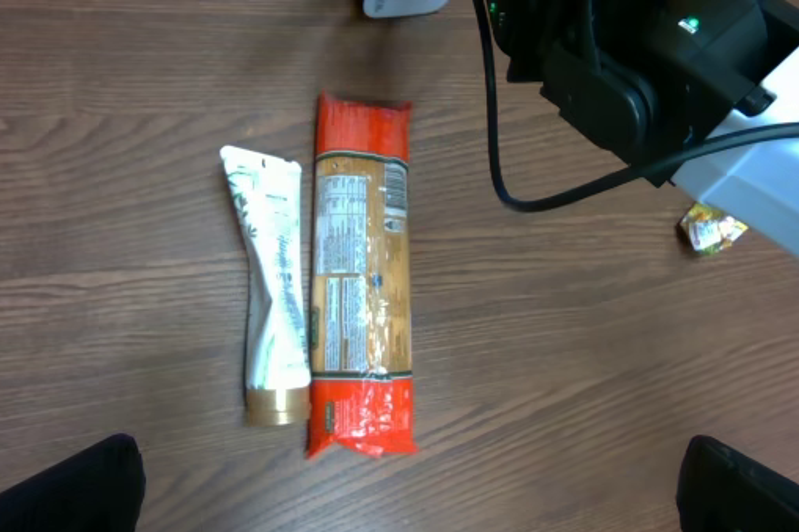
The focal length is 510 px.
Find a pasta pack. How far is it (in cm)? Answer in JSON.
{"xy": [361, 306], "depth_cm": 40.6}
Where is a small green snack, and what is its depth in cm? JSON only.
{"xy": [715, 231], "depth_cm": 52.9}
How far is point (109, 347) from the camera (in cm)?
38.3
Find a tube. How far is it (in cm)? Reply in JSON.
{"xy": [272, 283], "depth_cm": 37.4}
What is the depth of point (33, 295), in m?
0.373
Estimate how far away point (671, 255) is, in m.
0.554
